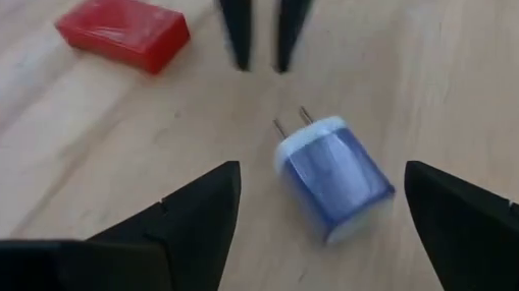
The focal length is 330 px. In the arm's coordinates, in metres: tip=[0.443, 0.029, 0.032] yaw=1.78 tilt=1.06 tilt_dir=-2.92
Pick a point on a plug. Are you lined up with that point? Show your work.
Plug: at (334, 177)
Going straight down, the gripper lands at: (323, 173)
Offset right in the image ≈ 0.004 m
Offset up in the image ≈ -0.002 m
Image right, in the arm's axes = (cos(yaw), sin(yaw)) = (cos(1.78), sin(1.78)) = (-0.208, 0.978)
Image up, in the arm's axes = (-sin(yaw), cos(yaw)) = (-0.978, -0.208)
Move = offset right × image right + offset up × image up = 0.004 × (-0.208, 0.978) + (-0.002) × (-0.978, -0.208) = (0.001, 0.004) m
New position = tip + move = (0.443, 0.029) + (0.001, 0.004) = (0.444, 0.033) m
Length of the move = √(0.001² + 0.004²) = 0.004 m
Lined up (within 0.02 m)? 0.004 < 0.02, so yes
